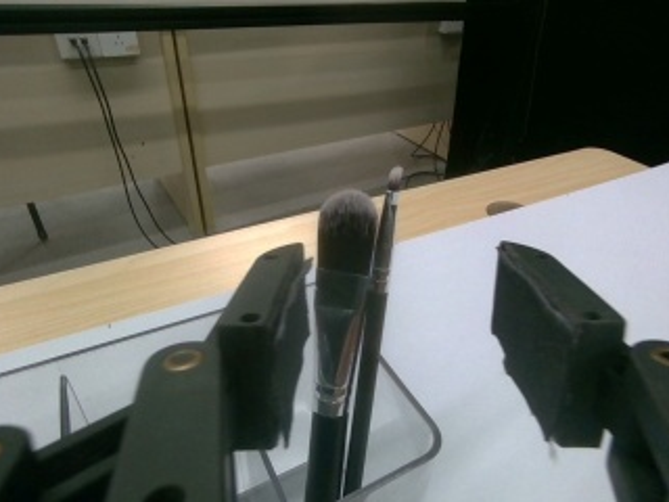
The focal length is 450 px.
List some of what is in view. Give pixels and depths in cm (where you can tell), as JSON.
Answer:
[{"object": "flat-headed makeup brush", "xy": [345, 304], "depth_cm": 12.6}, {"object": "holder", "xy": [406, 434], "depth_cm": 12.8}, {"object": "thin brush", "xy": [381, 272]}]

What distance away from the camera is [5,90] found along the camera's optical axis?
1.05 m

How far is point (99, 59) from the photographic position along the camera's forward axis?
1.11 metres

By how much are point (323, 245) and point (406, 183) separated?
182.5 centimetres

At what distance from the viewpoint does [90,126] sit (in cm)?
117.1

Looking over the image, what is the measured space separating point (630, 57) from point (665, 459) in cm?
124.5

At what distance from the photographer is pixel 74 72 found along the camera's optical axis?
3.585 feet

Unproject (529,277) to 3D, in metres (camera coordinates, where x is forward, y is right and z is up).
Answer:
(0.083, 0.037, -0.005)

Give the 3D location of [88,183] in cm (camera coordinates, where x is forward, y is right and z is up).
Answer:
(124.0, -65.8, 18.2)

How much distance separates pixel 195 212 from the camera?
4.874 feet

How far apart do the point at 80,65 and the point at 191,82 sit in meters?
0.27

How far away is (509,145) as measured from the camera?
143.4 centimetres

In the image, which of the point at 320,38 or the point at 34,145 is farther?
the point at 320,38

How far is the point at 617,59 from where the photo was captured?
1.03 m

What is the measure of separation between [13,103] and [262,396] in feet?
4.19

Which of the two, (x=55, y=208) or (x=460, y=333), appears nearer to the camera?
(x=460, y=333)

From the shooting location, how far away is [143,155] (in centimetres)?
128.1

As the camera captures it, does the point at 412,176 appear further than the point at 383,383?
Yes
